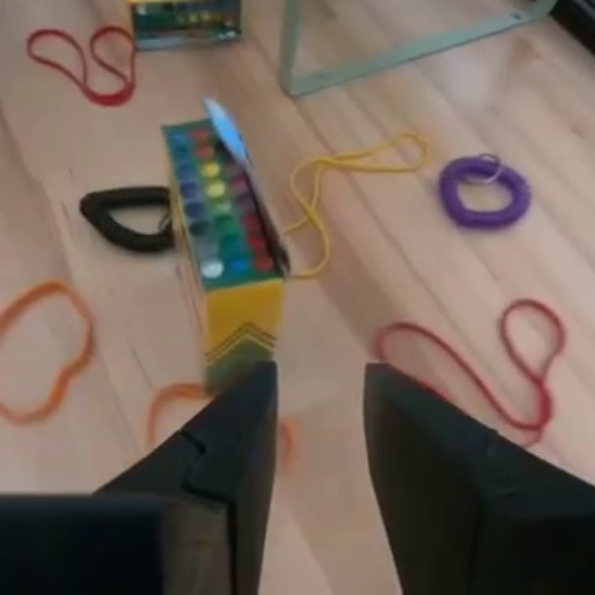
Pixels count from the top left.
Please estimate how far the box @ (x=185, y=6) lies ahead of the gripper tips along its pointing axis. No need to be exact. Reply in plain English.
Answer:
The forward distance from the fingertips along the gripper's axis to the box @ (x=185, y=6) is 30cm.
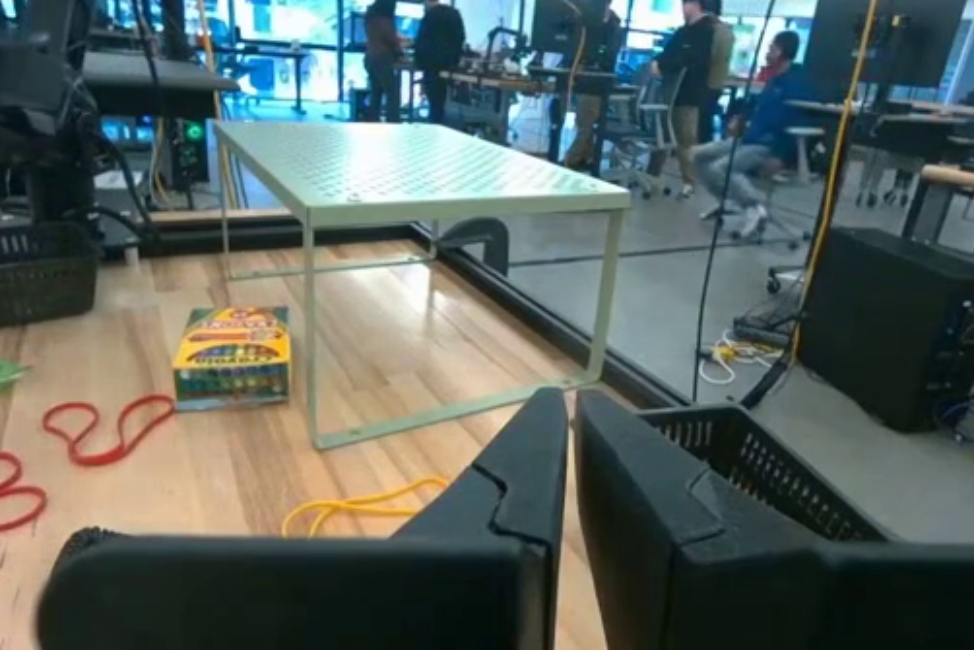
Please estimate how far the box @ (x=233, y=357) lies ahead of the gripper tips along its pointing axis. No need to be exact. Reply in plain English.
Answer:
The forward distance from the fingertips along the gripper's axis to the box @ (x=233, y=357) is 29cm.
